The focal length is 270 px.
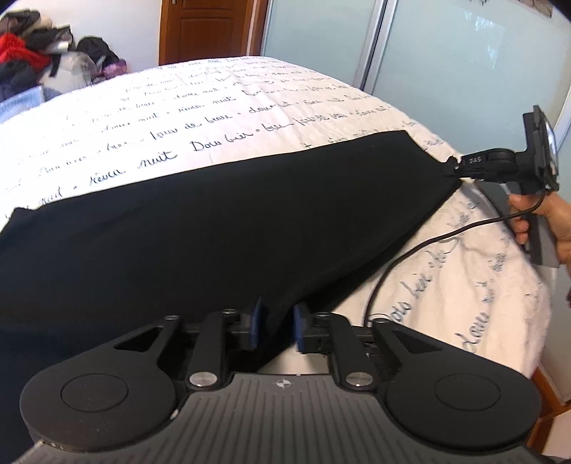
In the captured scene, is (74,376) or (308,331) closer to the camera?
(74,376)

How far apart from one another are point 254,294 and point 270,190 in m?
0.103

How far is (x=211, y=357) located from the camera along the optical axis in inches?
2.77

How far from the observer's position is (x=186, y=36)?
1659mm

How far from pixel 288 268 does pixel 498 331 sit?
18.9cm

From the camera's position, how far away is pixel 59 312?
0.115 metres

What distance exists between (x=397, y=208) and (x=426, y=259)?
2.38 inches

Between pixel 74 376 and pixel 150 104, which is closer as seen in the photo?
pixel 74 376

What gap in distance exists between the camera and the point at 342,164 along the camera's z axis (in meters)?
0.274

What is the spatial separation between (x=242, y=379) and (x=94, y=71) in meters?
2.137

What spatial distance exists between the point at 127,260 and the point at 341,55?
3.625ft

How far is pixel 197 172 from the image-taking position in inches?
9.14

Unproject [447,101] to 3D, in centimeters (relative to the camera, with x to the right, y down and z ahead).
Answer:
(51.8, -43.3, 63.7)

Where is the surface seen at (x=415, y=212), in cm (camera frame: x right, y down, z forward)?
(13.3, -2.7, 24.2)

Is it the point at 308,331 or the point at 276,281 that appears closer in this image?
the point at 308,331

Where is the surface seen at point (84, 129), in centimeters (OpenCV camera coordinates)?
(-30.0, -16.6, 29.2)

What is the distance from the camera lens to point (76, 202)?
0.601 ft

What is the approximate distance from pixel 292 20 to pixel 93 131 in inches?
47.04

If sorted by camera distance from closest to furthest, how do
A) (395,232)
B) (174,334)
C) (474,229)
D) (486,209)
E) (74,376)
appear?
(74,376)
(174,334)
(395,232)
(474,229)
(486,209)

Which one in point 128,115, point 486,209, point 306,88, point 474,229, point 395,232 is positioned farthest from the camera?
point 306,88

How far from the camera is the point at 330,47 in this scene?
2.952ft

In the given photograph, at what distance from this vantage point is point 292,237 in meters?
0.193

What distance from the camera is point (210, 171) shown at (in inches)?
9.28
